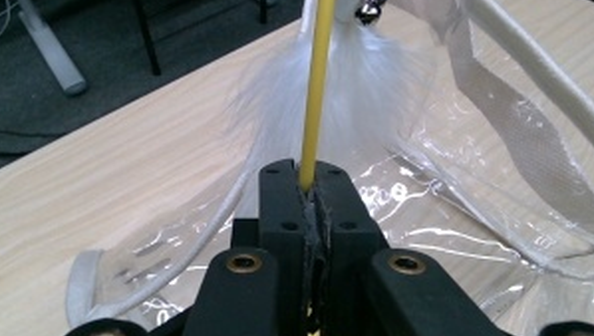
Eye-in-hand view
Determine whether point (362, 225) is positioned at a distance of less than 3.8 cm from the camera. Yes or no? no
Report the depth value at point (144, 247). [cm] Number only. 31.3
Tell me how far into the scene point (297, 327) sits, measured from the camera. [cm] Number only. 8.5
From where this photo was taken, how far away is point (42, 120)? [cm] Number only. 125.1
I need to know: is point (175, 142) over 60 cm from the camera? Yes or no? no
